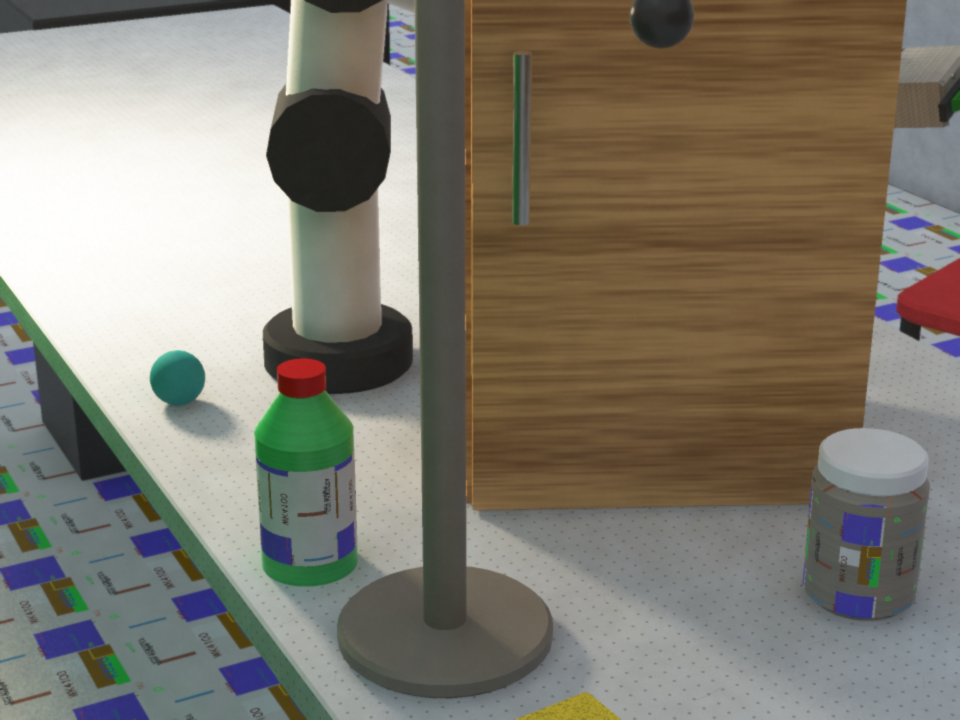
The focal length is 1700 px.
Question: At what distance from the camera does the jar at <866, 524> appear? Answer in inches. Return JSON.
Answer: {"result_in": 39.8}

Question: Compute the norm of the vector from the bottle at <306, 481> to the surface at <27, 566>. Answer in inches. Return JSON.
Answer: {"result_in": 63.3}

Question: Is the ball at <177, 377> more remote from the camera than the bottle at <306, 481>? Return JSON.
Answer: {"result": true}

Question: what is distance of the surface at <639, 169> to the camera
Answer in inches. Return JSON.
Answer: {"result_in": 42.2}

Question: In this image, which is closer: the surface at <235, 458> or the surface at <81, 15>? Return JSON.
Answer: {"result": "surface at <235, 458>"}

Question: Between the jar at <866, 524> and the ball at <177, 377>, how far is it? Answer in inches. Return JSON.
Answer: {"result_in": 21.6}

